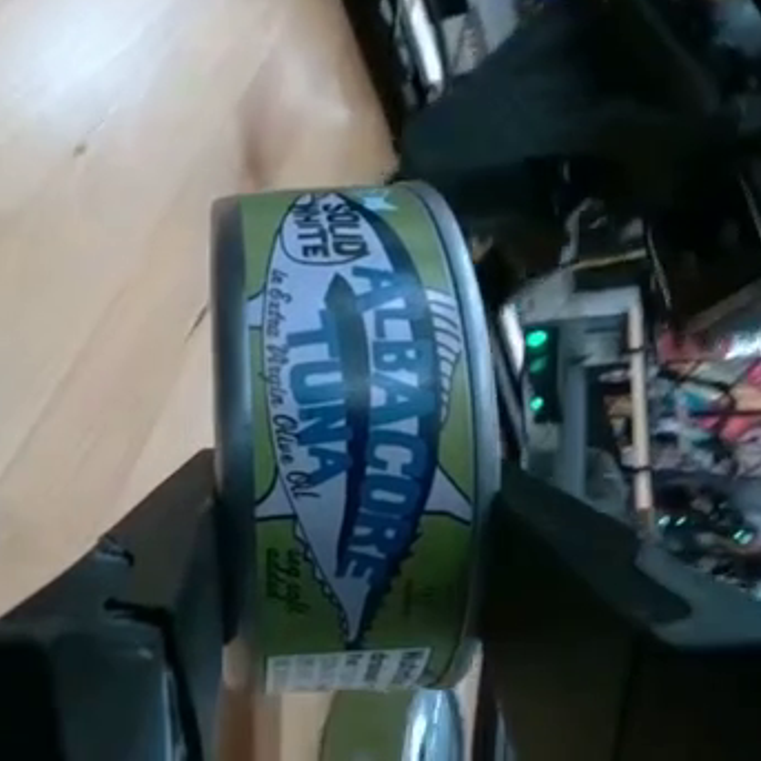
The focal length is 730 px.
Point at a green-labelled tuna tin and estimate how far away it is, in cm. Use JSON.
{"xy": [345, 438], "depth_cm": 8.6}
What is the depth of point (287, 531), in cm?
8.6
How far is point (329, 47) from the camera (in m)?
0.45
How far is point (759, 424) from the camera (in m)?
3.42
